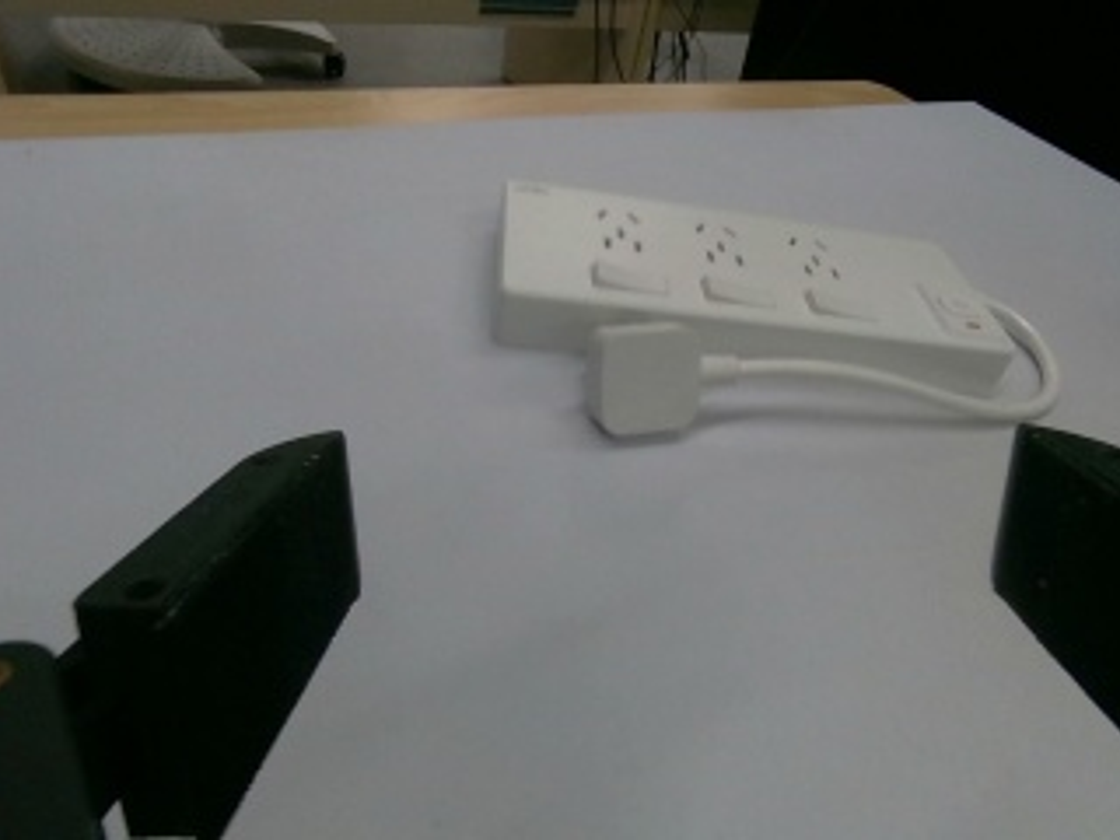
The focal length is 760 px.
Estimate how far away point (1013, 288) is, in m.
0.404
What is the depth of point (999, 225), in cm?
46.6
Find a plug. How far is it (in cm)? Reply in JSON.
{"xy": [645, 376], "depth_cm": 24.9}
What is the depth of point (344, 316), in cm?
27.9
